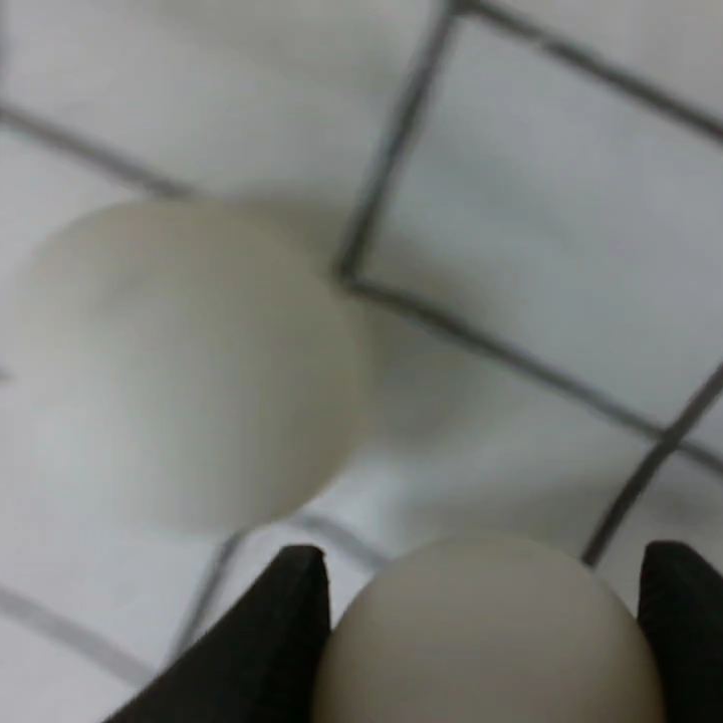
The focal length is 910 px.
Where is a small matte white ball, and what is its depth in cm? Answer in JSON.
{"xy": [215, 385], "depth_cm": 11.7}
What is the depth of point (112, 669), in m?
0.146
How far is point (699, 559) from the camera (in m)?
0.108
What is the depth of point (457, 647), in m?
0.092
